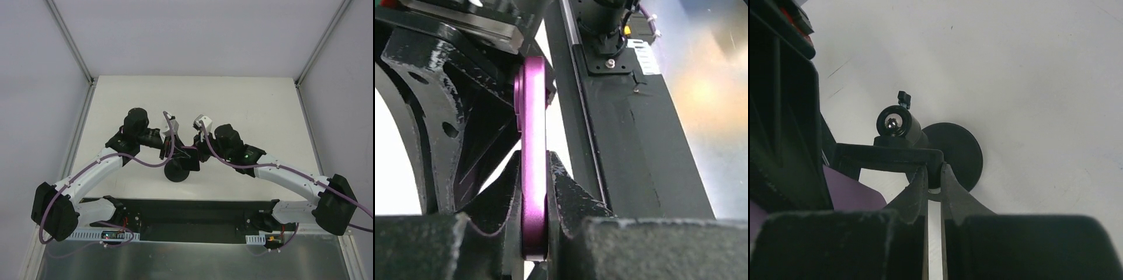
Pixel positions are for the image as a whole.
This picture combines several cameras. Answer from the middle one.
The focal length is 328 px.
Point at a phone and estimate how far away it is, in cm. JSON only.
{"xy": [532, 158], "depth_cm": 10.6}
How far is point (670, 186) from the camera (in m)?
0.414
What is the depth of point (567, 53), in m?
0.505
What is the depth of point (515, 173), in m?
0.113
